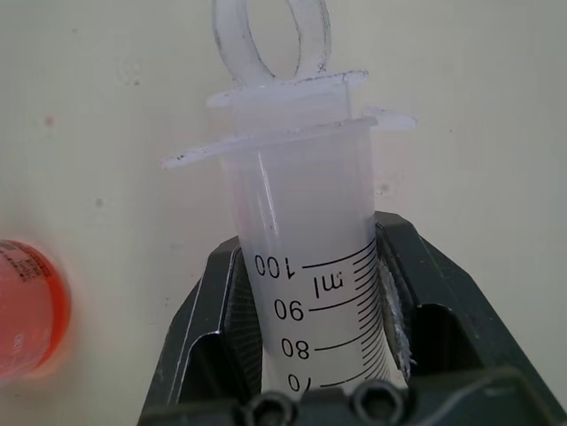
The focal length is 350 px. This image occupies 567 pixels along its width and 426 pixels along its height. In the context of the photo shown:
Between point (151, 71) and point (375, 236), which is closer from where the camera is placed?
point (375, 236)

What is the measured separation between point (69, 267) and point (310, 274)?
12.3 centimetres

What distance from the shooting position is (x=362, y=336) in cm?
7.9

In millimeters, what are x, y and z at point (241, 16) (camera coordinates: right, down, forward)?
(-7, -38, 67)

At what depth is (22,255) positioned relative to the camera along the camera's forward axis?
5.84 inches

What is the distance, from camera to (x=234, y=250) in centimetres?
8.1

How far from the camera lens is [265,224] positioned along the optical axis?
0.238ft

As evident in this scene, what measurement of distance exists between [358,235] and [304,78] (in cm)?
3.4

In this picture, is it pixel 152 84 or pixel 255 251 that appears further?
pixel 152 84

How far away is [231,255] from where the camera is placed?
0.260 feet

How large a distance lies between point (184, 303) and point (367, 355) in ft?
0.143

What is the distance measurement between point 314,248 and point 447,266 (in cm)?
2.5

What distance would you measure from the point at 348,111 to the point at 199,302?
0.048 metres

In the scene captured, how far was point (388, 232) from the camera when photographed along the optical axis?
7.7cm

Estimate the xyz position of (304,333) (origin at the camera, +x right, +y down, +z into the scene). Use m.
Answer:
(0.006, 0.027, 0.077)

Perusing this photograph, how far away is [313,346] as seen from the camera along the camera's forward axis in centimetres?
7.8

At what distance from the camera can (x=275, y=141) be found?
0.068 m

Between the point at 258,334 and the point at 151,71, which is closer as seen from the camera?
the point at 258,334

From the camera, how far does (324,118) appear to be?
0.070 metres

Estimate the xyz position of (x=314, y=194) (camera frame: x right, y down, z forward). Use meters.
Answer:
(0.007, -0.003, 0.070)

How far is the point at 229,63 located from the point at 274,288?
47mm
